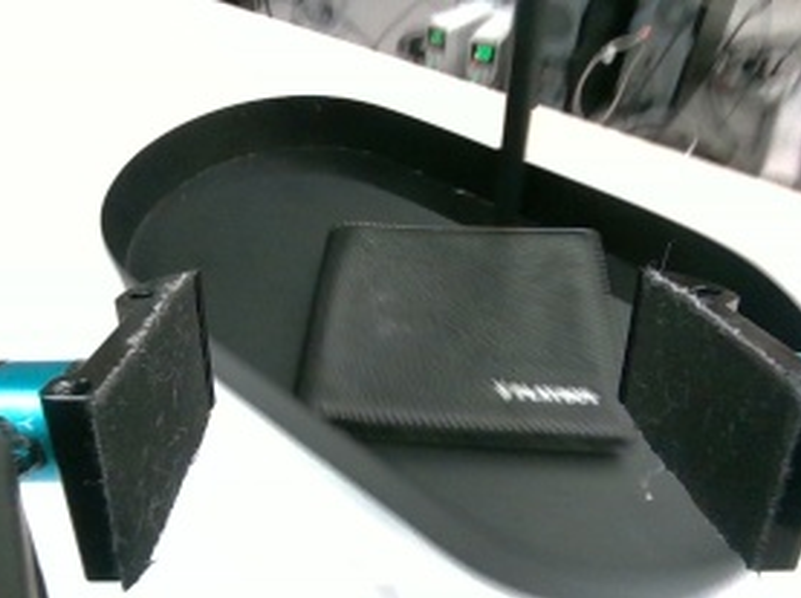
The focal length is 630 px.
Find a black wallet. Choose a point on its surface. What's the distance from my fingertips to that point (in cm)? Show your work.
Where the fingertips would meet: pixel (416, 382), depth: about 11.2 cm
Black wallet: pixel (464, 353), depth: about 22.0 cm
Forward = object depth - fingertip depth = 22.0 - 11.2 = 10.8 cm
Right of the fingertips: about 2.5 cm
Down from the fingertips: about -0.4 cm
Distance = sqrt(forward^2 + right^2 + down^2) = sqrt(10.8^2 + 2.5^2 + (-0.4)^2) = 11.1 cm
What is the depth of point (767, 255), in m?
0.276
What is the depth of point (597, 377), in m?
0.212
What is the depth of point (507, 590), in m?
0.180
